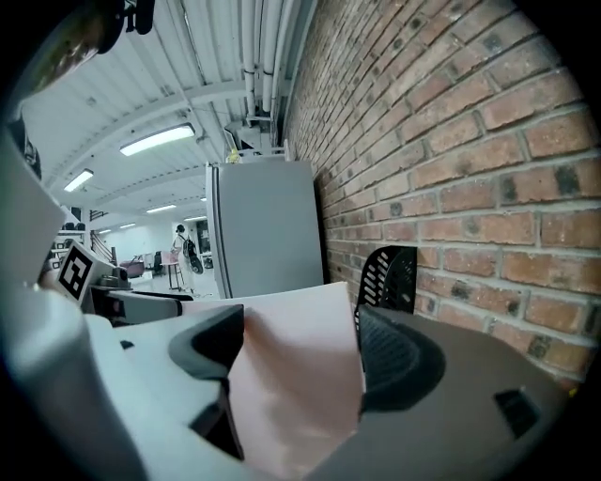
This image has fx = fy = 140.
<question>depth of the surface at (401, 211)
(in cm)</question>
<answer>About 31.3 cm.</answer>
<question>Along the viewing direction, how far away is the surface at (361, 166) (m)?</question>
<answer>Roughly 0.435 m from the viewpoint.</answer>
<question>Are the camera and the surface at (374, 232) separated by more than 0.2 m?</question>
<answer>Yes.</answer>
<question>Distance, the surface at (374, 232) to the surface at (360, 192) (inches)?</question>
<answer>Around 6.1 in.</answer>
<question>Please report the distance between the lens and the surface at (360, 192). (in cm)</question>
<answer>Depth: 47.1 cm.</answer>
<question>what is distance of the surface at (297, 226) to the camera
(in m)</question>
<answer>Somewhere near 0.708 m.</answer>
